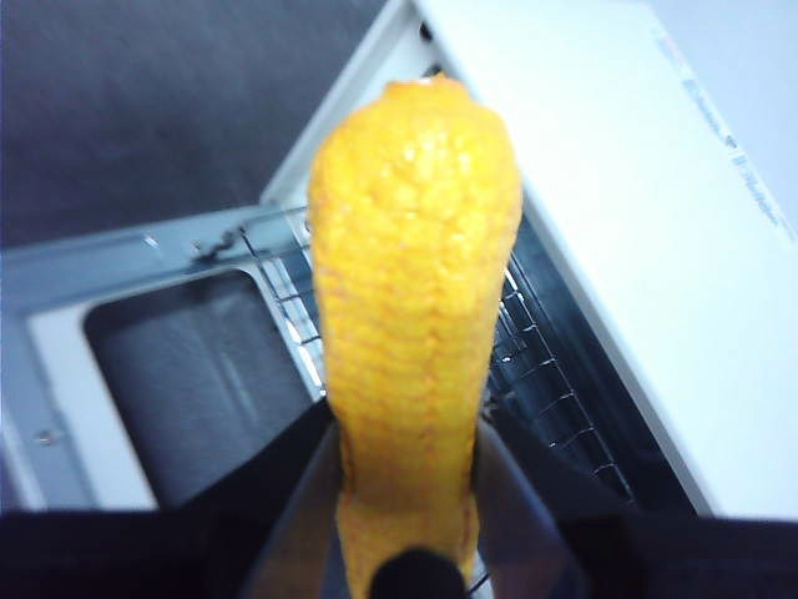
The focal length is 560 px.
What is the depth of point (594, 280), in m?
0.205
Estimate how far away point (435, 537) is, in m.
0.099
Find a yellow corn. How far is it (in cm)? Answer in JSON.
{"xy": [417, 184], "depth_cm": 8.6}
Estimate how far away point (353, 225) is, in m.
0.089
